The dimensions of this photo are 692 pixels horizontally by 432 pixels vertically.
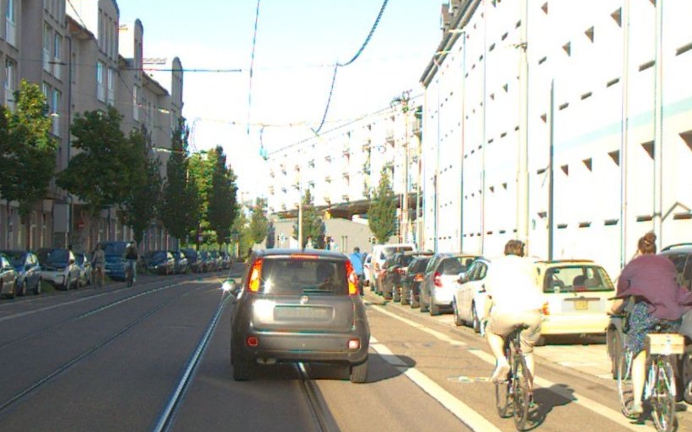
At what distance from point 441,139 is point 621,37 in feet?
118

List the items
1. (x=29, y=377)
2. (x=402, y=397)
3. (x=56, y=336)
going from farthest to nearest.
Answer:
(x=56, y=336)
(x=29, y=377)
(x=402, y=397)

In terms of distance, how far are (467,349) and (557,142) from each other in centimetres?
1591

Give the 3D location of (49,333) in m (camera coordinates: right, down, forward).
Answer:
(-5.48, 2.05, 24.85)

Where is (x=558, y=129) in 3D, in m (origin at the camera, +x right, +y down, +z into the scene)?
(5.75, -2.24, 37.33)

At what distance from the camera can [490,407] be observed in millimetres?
13999

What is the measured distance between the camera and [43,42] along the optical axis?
63494 mm

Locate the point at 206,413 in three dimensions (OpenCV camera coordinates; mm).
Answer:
(-1324, 1788, 12847)

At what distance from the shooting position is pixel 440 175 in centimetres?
6799

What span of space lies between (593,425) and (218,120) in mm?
50784

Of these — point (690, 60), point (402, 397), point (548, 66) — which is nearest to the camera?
point (402, 397)

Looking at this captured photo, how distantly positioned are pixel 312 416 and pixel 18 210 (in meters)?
52.7

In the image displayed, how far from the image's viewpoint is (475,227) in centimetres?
5187

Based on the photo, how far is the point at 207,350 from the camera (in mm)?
20927

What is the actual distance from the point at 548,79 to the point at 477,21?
13.4 metres

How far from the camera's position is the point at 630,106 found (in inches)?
1178

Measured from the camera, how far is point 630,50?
30061mm

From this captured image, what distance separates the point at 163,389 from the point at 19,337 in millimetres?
9052

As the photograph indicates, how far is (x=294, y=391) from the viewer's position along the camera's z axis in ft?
49.3

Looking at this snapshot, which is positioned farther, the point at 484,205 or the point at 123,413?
the point at 484,205

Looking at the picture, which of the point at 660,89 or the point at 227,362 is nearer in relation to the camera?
the point at 227,362

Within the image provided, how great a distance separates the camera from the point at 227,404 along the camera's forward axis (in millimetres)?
13515

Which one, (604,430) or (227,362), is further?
(227,362)
